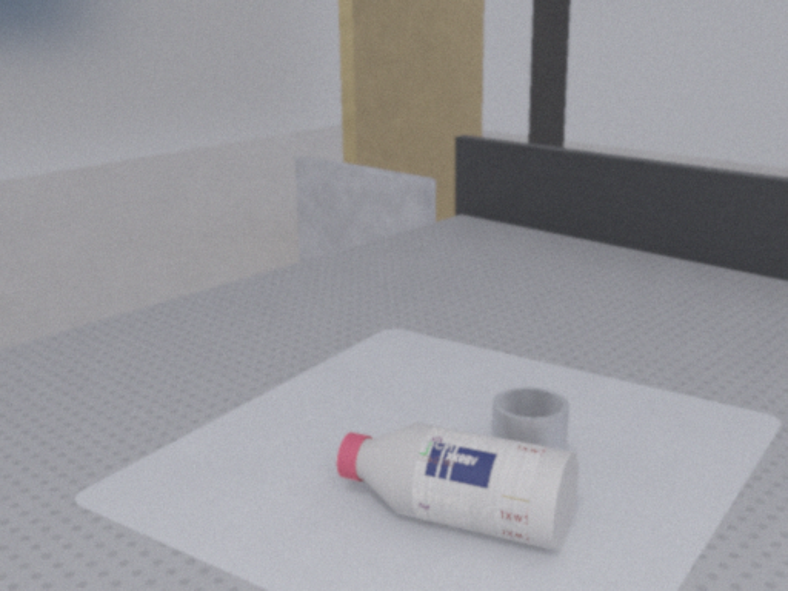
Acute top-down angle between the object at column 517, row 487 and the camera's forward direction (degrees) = 65
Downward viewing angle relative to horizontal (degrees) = 19
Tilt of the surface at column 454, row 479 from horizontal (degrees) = 61
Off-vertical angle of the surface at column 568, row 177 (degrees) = 0
